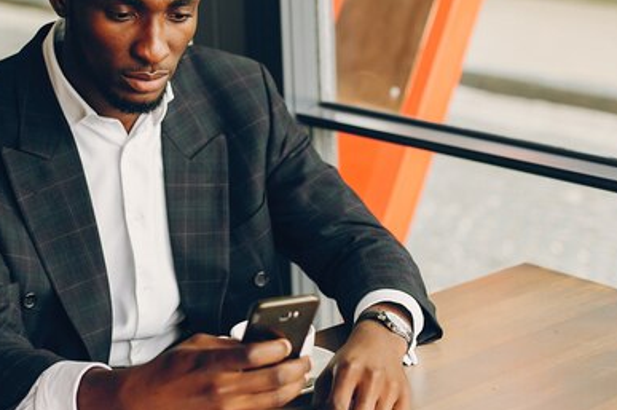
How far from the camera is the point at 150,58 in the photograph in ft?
5.77

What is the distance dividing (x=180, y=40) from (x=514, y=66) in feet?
4.60

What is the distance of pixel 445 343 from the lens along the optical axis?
172cm

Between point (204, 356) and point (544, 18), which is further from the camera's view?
point (544, 18)

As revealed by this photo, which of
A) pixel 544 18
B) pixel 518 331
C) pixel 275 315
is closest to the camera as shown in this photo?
pixel 275 315

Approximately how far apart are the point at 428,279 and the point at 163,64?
2.05 meters

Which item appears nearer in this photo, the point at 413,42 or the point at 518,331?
the point at 518,331

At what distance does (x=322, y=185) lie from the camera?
205 cm

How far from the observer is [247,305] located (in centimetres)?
202

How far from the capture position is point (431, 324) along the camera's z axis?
1.73 meters

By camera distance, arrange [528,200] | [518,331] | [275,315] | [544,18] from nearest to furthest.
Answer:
[275,315] < [518,331] < [544,18] < [528,200]

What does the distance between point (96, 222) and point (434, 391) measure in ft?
1.93

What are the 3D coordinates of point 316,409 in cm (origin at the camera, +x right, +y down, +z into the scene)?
(1, 25, 151)

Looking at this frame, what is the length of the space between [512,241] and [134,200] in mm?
2624

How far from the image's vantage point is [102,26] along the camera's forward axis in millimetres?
1764

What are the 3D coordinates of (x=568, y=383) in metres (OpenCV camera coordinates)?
(0.33, 0.23, 1.57)

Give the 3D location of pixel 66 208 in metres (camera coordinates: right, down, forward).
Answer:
(-0.36, 0.00, 1.80)

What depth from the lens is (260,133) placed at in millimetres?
2017

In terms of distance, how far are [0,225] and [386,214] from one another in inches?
51.1

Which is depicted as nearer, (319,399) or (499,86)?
(319,399)

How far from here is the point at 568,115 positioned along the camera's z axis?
2564 mm

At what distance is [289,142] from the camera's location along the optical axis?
2062 mm

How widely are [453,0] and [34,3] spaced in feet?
5.42
